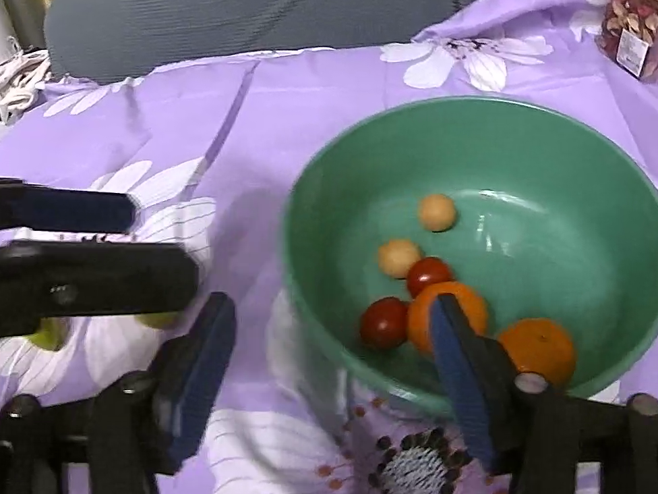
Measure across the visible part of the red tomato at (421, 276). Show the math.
Physical size ≈ 2.6 cm
Edges: (406, 283), (447, 265)
Size in the image = √((447 - 406)² + (283 - 265)²) = 45 px
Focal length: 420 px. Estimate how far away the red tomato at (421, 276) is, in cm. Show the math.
Depth = focal length × physical size / size in the image = 420 × 2.6 / 45 = 24.3 cm
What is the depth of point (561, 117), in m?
0.23
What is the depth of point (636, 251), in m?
0.18
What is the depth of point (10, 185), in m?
0.14
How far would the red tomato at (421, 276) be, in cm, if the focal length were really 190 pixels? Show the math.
Depth = focal length × physical size / size in the image = 190 × 2.6 / 45 = 11.0 cm
